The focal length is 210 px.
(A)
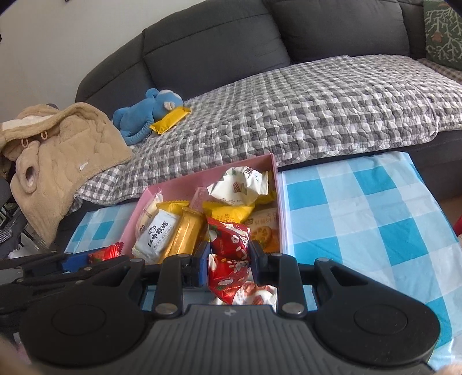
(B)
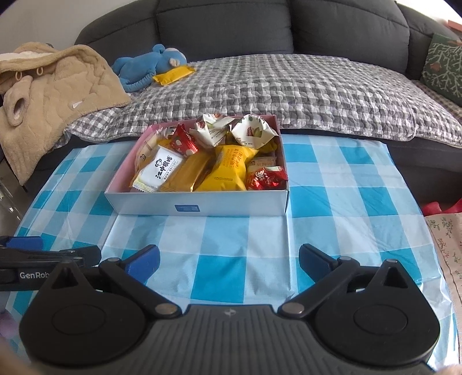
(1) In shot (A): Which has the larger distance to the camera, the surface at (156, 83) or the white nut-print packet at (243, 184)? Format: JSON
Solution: {"value": "surface at (156, 83)"}
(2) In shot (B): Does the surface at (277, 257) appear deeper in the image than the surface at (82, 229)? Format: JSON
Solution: {"value": false}
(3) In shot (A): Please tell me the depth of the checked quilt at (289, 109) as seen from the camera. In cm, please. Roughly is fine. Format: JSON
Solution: {"value_cm": 36}
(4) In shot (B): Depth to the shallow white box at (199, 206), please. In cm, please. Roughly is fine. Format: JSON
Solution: {"value_cm": 27}
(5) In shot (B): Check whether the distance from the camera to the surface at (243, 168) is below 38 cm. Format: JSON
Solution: {"value": true}
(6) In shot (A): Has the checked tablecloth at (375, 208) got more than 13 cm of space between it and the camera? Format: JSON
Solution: {"value": true}
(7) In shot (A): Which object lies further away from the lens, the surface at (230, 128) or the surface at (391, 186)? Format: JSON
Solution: {"value": "surface at (230, 128)"}
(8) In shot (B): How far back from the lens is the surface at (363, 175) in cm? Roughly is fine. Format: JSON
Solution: {"value_cm": 30}
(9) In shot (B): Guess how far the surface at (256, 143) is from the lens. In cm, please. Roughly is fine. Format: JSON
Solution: {"value_cm": 32}
